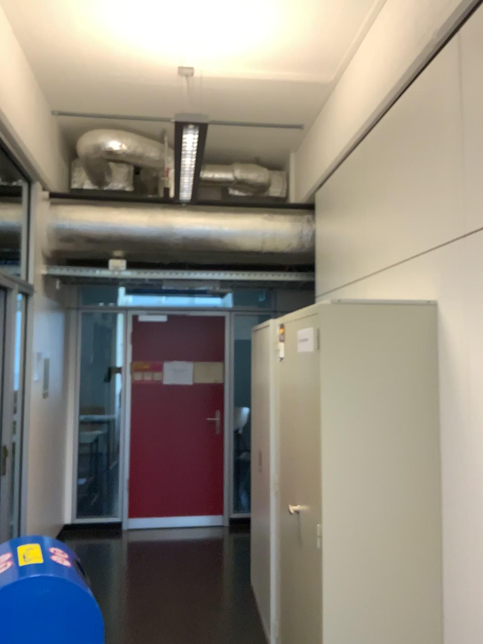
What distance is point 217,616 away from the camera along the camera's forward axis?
3.68 m

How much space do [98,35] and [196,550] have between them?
399 centimetres

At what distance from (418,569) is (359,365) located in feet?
2.79

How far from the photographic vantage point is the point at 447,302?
7.46 feet

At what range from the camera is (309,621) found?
250cm

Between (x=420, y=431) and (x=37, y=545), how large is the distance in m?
1.51

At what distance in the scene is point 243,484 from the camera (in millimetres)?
4802

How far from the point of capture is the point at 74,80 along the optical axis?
3.86m

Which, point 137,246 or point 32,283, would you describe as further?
point 137,246

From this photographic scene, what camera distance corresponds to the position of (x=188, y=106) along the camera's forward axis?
4213mm

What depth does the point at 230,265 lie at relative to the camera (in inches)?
189

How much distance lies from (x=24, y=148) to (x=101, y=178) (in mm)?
922

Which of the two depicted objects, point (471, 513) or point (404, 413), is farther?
point (404, 413)

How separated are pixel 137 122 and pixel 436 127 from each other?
277cm

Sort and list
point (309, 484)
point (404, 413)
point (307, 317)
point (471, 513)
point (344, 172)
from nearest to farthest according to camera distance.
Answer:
point (471, 513), point (404, 413), point (309, 484), point (307, 317), point (344, 172)

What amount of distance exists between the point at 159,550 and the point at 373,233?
3.33 meters

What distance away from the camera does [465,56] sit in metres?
2.13

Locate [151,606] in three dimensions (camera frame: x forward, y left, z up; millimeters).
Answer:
(3803, 597, -1880)

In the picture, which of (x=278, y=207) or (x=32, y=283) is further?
(x=278, y=207)

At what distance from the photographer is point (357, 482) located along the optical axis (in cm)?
231

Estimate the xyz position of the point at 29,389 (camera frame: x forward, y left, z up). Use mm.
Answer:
(3635, 1345, -428)

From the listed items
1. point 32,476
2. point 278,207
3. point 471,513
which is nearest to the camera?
point 471,513

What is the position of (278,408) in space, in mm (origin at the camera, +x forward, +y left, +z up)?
(2914, -187, -438)
